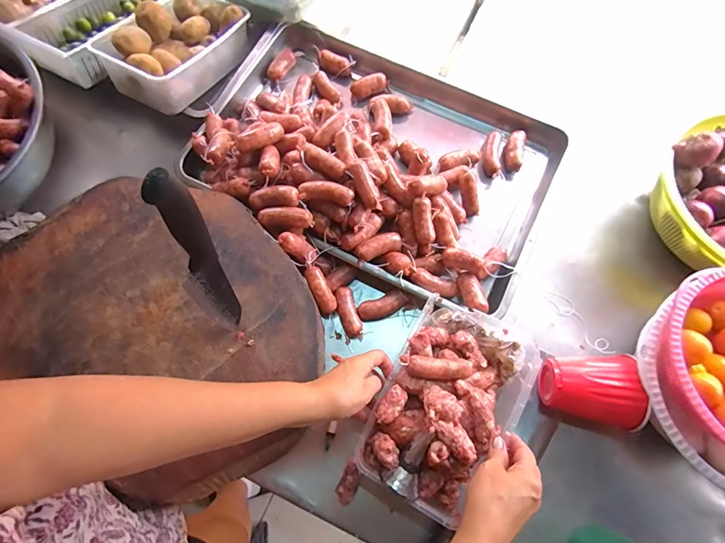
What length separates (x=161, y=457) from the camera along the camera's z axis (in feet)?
1.119

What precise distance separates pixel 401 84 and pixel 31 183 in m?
0.653

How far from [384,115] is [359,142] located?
0.318ft

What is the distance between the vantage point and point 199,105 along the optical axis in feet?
2.404

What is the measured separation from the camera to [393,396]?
492 millimetres

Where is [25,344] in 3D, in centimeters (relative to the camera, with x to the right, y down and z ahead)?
(-43.9, 9.5, 51.5)

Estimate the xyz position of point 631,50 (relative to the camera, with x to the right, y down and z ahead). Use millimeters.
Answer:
(1452, -1195, 2141)

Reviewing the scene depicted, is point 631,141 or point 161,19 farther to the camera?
point 631,141

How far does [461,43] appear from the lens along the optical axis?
5.963ft

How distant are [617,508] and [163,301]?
678 mm

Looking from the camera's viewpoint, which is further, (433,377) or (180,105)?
(180,105)

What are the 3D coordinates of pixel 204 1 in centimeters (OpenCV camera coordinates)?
(-28.9, -49.4, 72.3)

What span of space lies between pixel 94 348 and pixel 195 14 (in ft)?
1.968

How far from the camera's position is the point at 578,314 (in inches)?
24.67

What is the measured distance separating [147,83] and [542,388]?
0.751 metres

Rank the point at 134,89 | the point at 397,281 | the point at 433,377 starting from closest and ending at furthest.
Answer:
the point at 433,377 < the point at 397,281 < the point at 134,89

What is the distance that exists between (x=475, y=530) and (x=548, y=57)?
2366 mm

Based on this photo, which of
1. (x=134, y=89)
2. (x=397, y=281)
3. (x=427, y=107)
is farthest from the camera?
(x=427, y=107)

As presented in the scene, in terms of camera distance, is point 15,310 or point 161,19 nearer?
point 15,310

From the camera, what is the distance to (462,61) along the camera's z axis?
5.768 ft

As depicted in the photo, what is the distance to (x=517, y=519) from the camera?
390 millimetres

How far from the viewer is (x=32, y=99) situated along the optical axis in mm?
606

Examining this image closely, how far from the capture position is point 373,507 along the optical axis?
535 millimetres
